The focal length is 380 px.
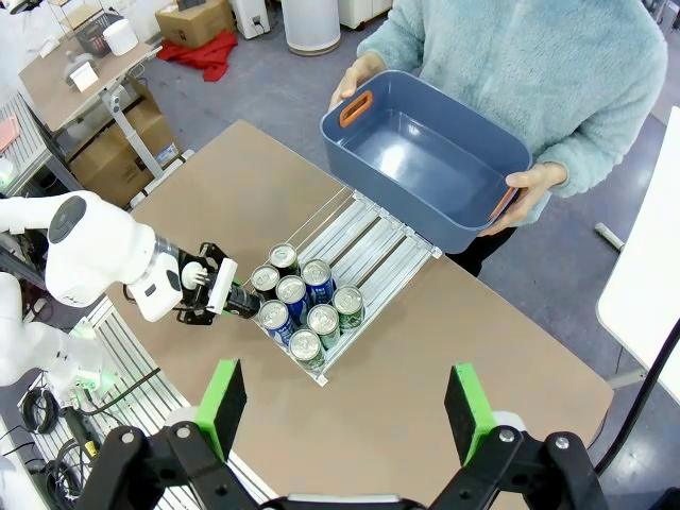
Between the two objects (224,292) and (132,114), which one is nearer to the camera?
(224,292)

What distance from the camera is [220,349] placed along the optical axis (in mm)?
756

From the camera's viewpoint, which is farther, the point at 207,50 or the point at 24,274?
the point at 207,50

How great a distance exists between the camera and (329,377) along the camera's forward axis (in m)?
0.72

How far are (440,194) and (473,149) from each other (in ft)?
0.37

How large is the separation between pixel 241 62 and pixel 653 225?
268.2 cm

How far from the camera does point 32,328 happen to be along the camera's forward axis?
64.2cm

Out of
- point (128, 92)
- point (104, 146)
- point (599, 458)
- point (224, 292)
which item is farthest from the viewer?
point (128, 92)

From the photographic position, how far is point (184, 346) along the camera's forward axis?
2.497ft

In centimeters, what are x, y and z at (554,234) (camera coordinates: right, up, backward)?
(114.9, 15.8, -182.0)

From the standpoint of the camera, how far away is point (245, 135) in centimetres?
99.8

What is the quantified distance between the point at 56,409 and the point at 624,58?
4.820ft

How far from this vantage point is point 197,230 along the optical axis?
87.9cm

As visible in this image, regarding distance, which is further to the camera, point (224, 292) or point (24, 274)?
point (24, 274)

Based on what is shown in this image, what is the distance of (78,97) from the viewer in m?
1.30

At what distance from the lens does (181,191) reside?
0.93 metres

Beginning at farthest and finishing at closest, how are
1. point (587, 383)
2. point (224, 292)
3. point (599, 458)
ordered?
point (599, 458)
point (587, 383)
point (224, 292)

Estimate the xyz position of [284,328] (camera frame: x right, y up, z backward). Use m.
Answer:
(-0.092, -0.109, -0.631)

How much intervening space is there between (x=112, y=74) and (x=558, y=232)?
2.35 m

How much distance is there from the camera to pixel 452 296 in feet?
2.53

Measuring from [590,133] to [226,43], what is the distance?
2.76m

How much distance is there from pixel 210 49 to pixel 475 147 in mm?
2622

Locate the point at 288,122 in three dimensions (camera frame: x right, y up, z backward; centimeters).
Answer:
(-30.2, 84.3, -216.7)
